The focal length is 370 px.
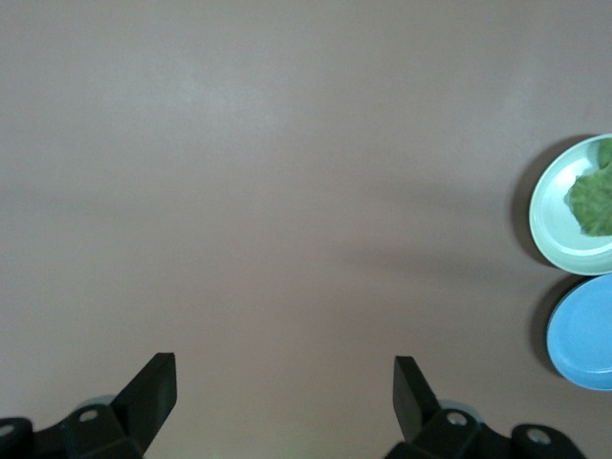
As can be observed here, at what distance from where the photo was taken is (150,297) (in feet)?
1.974

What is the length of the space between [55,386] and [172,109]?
20.83 inches

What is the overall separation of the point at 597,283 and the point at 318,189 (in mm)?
437

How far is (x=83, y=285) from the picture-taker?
60.2cm

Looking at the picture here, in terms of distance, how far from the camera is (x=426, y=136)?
0.523m

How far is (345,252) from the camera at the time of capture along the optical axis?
56.8 cm

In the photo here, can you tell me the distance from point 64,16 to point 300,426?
729 mm

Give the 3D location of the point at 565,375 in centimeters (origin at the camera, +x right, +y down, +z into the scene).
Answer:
(40.3, 22.3, 57.7)

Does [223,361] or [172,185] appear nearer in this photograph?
[172,185]

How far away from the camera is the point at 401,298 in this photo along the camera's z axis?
22.87 inches

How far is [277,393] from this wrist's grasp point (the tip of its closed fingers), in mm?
514

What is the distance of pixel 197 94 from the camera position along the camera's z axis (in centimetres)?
52.4

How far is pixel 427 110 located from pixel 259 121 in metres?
0.237

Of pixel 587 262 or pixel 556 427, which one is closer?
pixel 587 262

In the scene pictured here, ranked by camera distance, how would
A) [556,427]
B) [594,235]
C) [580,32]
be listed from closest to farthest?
[580,32], [594,235], [556,427]

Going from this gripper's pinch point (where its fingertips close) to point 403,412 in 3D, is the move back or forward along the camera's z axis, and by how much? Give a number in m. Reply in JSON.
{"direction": "back", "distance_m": 0.030}

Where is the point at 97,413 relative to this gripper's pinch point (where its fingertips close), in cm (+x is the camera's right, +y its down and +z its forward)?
(-5.1, -1.0, -5.8)

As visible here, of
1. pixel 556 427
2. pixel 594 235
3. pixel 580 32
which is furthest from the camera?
pixel 556 427

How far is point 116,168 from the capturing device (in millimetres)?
555

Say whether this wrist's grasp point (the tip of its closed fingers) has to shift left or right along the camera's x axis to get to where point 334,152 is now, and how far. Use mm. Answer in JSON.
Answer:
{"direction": "right", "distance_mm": 46}

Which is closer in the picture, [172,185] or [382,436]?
[172,185]

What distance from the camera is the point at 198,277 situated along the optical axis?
589 mm

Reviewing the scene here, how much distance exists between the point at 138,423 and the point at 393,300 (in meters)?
0.503

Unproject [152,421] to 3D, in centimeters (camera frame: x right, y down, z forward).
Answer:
(-5.5, 6.5, 12.8)

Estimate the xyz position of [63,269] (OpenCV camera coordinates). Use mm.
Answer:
(-399, 58, 597)

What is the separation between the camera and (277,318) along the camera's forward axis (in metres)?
0.599

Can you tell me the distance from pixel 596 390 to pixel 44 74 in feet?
3.222
